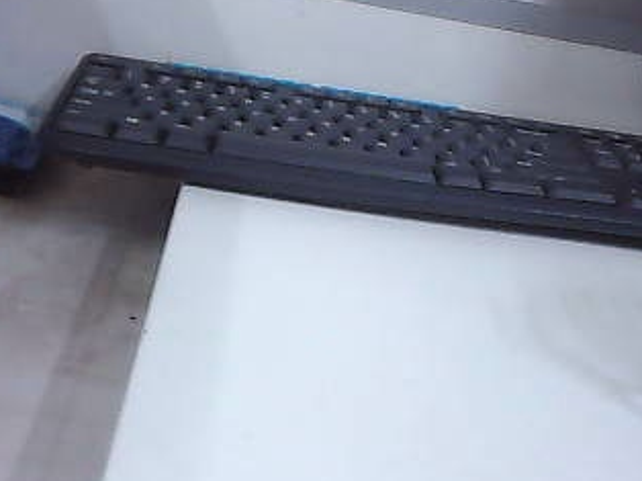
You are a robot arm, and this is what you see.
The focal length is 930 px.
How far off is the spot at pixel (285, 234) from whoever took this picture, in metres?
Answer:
0.433 metres
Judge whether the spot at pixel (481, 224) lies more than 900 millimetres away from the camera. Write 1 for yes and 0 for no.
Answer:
0
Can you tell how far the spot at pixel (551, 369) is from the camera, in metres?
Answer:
0.371 metres
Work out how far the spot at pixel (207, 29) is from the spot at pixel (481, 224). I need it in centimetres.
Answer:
21.3 centimetres
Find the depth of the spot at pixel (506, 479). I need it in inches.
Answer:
12.0 inches
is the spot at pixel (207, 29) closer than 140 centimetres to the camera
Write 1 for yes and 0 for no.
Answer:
1
